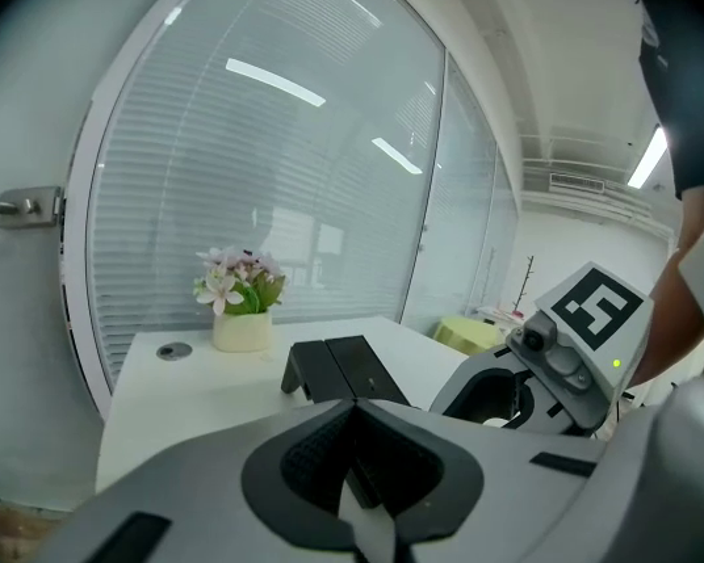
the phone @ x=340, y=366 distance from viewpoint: 22.5 cm
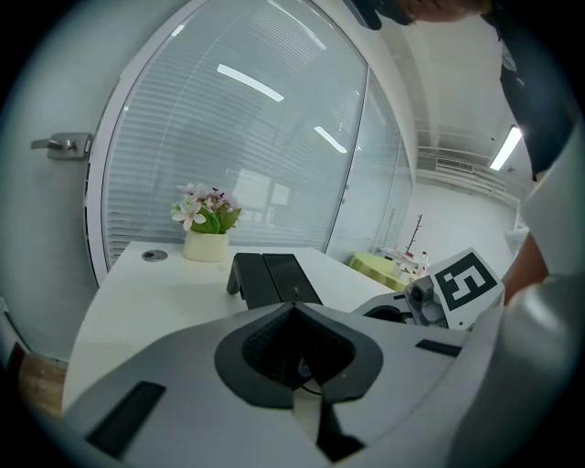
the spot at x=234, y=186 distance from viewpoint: 44.5 cm
